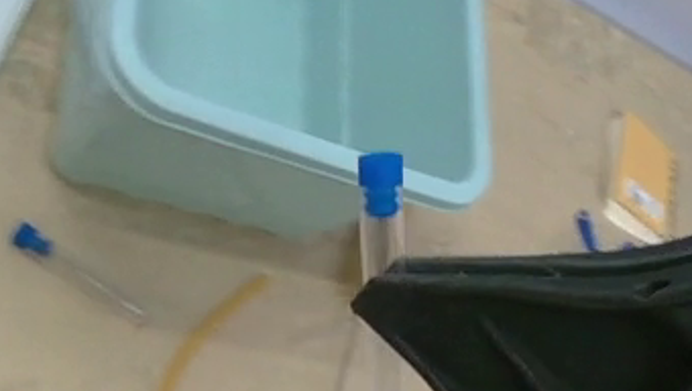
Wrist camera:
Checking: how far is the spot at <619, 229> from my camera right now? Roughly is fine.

78 cm

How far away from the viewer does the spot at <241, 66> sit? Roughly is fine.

57 cm

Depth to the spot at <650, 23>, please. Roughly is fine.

92 cm

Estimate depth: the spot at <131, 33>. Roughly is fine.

35 cm

